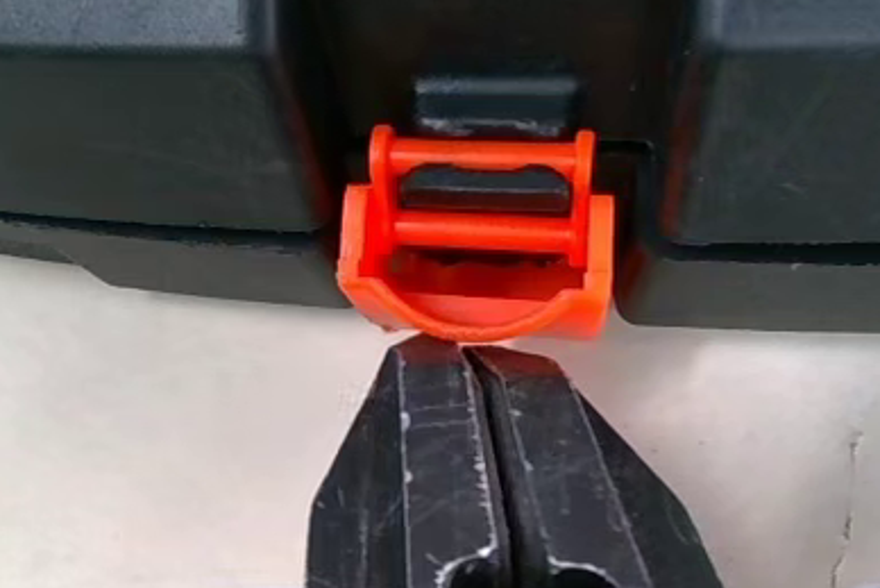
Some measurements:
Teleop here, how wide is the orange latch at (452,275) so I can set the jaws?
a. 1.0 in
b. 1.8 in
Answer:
a. 1.0 in
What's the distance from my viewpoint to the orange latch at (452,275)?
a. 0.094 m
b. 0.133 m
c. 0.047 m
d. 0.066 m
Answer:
a. 0.094 m
